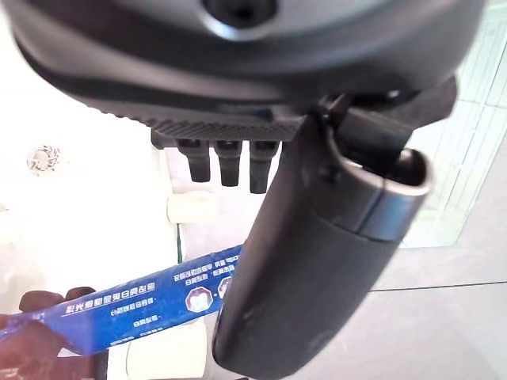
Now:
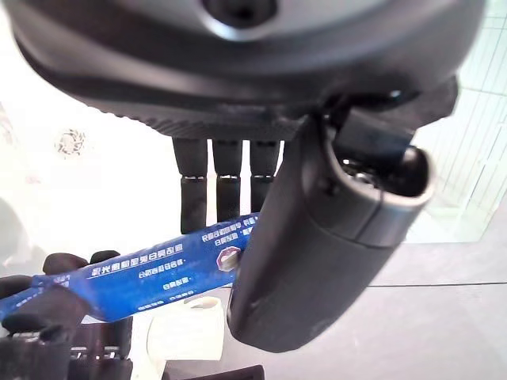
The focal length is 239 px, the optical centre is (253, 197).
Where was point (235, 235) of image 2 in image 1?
moved
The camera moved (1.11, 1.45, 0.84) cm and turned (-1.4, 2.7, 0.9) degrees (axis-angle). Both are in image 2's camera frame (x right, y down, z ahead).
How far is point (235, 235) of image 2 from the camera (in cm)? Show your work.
In image 1: it moved, so can't triangulate
Estimated depth ≈ 6.4 cm
